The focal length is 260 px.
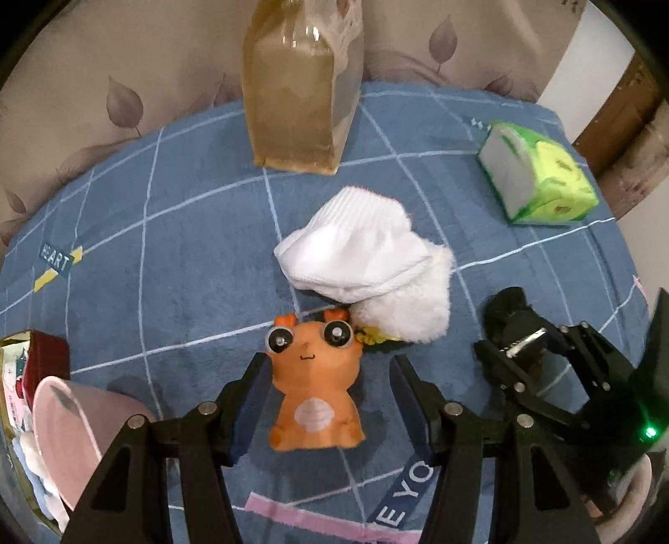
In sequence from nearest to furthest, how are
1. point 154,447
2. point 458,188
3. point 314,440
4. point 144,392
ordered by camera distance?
point 154,447, point 314,440, point 144,392, point 458,188

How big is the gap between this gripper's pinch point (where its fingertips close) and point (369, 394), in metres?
0.05

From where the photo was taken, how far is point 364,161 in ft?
0.71

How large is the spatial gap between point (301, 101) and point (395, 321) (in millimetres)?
153

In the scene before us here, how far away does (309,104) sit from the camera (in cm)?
14.1

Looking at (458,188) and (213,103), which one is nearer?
(458,188)

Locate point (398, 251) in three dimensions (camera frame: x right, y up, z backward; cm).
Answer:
(3.5, 1.9, -12.8)

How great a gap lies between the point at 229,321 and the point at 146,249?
10.9 cm

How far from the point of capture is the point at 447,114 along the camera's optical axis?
9.95 inches

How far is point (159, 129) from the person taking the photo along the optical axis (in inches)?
9.22

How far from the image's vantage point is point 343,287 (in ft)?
0.43

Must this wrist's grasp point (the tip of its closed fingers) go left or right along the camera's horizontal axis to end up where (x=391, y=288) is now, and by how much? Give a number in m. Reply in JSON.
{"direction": "right", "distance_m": 0.031}

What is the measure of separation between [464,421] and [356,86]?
28.0 cm

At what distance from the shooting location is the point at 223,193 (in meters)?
0.20

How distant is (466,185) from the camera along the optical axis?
0.697 ft

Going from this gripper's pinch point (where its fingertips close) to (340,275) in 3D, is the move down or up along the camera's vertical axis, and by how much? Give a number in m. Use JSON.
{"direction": "up", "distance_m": 0.041}

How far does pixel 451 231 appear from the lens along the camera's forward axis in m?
0.20

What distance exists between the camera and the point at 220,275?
0.580ft

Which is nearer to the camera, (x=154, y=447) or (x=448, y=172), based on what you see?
(x=154, y=447)

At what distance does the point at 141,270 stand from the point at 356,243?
17.8 centimetres

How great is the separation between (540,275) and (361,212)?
19.0 cm

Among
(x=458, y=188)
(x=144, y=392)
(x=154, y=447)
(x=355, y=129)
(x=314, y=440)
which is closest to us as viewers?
(x=154, y=447)

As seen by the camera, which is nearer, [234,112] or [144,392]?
[144,392]

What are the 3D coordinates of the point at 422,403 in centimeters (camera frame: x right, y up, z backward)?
(3.1, -3.9, -7.7)

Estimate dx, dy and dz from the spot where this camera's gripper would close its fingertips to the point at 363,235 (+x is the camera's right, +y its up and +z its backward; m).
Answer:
(0.019, 0.064, -0.011)

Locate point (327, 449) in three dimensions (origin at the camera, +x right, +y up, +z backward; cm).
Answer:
(-0.1, -10.3, -14.2)

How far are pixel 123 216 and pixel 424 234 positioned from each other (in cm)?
28.8
